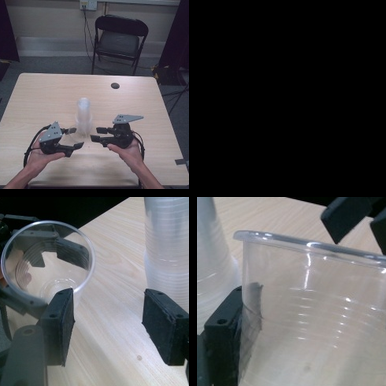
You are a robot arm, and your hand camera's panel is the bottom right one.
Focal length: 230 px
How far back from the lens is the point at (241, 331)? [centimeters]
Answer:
Approx. 7.5 centimeters.
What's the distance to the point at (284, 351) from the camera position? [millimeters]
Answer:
Approx. 66 millimeters.
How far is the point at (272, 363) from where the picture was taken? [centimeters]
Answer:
Approx. 6.8 centimeters.
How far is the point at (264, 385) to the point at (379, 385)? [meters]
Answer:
Approx. 0.035 meters.
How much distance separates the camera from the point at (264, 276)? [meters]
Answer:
Approx. 0.065 meters.
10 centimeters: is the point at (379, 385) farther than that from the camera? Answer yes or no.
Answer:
No.
